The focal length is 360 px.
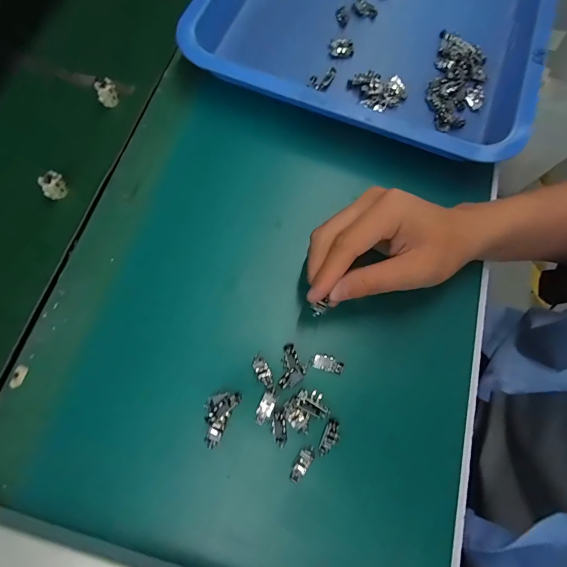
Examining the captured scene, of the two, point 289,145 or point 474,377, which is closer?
point 474,377

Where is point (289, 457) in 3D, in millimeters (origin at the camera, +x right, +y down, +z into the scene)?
(5, 143, 300)

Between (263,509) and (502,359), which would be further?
(502,359)

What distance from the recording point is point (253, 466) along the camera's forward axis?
0.288m

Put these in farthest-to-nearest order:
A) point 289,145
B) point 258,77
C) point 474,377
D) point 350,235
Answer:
point 289,145 → point 258,77 → point 474,377 → point 350,235

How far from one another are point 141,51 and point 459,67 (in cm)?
59.2

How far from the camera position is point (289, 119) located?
1.185 feet

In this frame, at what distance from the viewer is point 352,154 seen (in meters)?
0.367

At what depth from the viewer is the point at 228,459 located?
0.942 ft

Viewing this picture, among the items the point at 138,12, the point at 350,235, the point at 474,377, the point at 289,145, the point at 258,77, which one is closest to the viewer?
the point at 350,235

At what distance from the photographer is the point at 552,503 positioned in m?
0.282

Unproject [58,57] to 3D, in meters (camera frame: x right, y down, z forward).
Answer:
(-0.417, -0.418, 0.674)

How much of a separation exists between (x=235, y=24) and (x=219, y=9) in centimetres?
2.3

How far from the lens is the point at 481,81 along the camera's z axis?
1.258 feet

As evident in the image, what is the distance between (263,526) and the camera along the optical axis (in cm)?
26.0

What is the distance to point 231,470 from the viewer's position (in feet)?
0.923

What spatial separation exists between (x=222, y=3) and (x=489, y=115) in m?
0.317

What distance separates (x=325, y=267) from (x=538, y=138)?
1.058 metres

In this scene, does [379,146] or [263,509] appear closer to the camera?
[263,509]

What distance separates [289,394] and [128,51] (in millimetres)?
730

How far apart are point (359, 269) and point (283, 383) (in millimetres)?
103

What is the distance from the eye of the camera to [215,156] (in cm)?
37.7

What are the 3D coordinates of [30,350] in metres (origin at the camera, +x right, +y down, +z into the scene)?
(-0.197, 0.052, 0.283)
